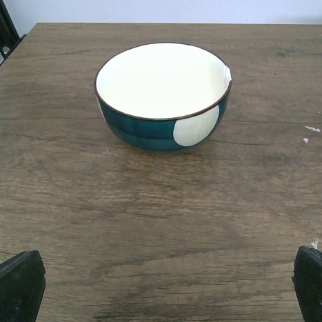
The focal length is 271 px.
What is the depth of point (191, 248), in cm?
19.7
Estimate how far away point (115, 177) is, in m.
0.239
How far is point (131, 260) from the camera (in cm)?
19.3
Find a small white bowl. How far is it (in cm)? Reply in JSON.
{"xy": [163, 96], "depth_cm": 27.3}
